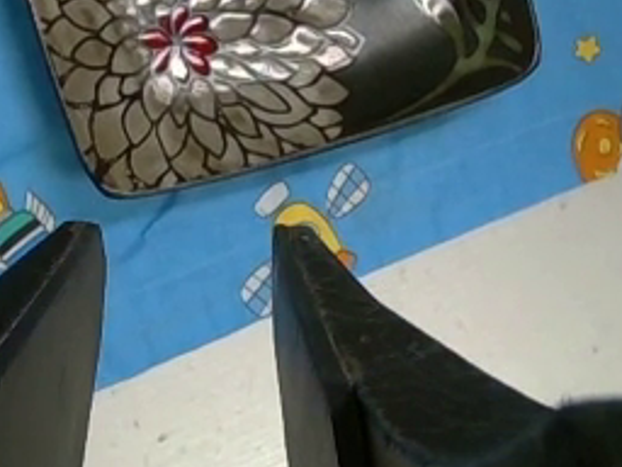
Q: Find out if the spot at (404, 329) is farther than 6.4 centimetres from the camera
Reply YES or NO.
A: YES.
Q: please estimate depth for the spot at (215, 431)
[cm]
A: 36.0 centimetres.
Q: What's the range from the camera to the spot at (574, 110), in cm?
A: 42.4 centimetres.
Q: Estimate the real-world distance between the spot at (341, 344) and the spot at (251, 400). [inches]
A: 10.9 inches.
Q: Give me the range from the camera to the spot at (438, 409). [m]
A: 0.079 metres.
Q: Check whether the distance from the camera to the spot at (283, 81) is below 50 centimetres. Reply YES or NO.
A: YES.
